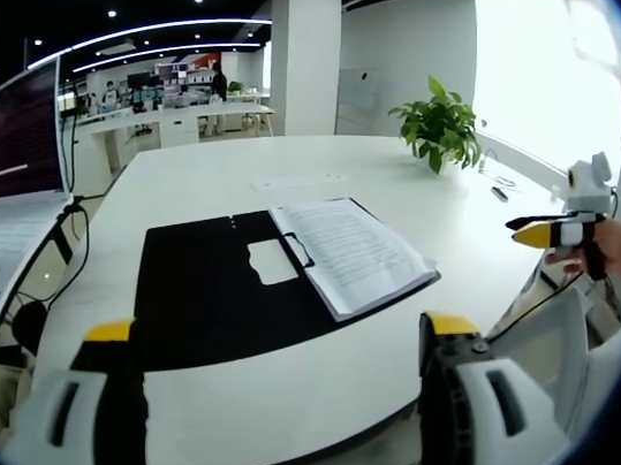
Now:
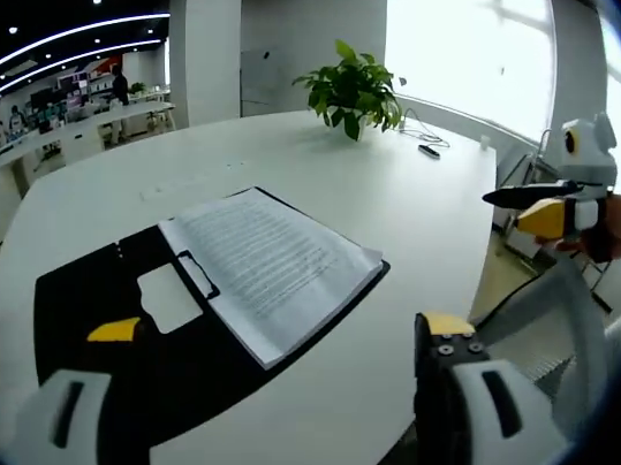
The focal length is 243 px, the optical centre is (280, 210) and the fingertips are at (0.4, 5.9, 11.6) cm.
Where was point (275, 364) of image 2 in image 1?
[345, 319]
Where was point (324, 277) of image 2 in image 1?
[391, 269]
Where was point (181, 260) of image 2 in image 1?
[286, 238]
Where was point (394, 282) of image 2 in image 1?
[441, 288]
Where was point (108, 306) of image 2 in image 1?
[219, 260]
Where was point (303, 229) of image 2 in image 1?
[382, 235]
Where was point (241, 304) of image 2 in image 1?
[329, 274]
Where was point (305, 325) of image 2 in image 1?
[372, 297]
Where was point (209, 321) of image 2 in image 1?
[301, 282]
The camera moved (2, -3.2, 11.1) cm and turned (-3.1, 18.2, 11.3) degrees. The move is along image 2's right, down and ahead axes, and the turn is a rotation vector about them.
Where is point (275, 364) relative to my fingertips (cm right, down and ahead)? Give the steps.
Same point in image 1: (345, 319)
Lens distortion: too large to triangulate
Estimated depth ≈ 20.5 cm
Right of the camera ≈ -0.4 cm
Down from the camera ≈ 15.2 cm
Offset = (right, down, depth) - fingertips = (-0.4, 15.2, 20.5) - (0.4, 5.9, 11.6) = (-0.8, 9.3, 8.9) cm
Would closing now pinch that exact spot? no
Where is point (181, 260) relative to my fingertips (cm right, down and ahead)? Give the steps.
Same point in image 1: (286, 238)
Lens distortion: too large to triangulate
Estimated depth ≈ 31.3 cm
Right of the camera ≈ -13.7 cm
Down from the camera ≈ 7.0 cm
Offset = (right, down, depth) - fingertips = (-13.7, 7.0, 31.3) - (0.4, 5.9, 11.6) = (-14.1, 1.1, 19.7) cm
Would closing now pinch that exact spot? no
